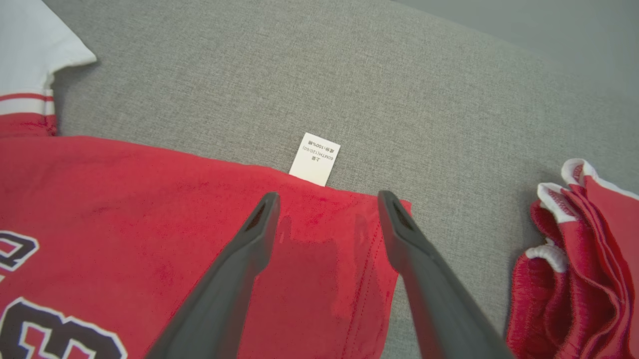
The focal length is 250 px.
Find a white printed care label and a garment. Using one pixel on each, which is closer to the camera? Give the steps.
White printed care label: at (313, 161), depth: about 16.4 cm
Garment: at (125, 212), depth: about 14.2 cm
Compare the depths: 14.2 < 16.4
Answer: garment
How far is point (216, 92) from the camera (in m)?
0.179
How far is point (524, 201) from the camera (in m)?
0.190
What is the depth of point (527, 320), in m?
0.161
